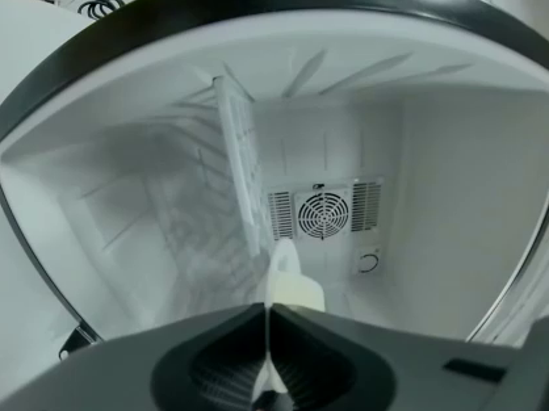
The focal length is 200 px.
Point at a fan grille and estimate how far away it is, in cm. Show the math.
Position in the image: (325, 216)
Edges: (298, 215), (348, 215)
Size in the image = 348 − 298 = 50 px
Real size ≈ 8.0 cm
Depth = focal length × real size ÷ size in the image = 200 × 8.0 ÷ 50 = 32.0 cm
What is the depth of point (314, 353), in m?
0.069
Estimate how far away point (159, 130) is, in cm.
25.2
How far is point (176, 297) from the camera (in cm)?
28.9
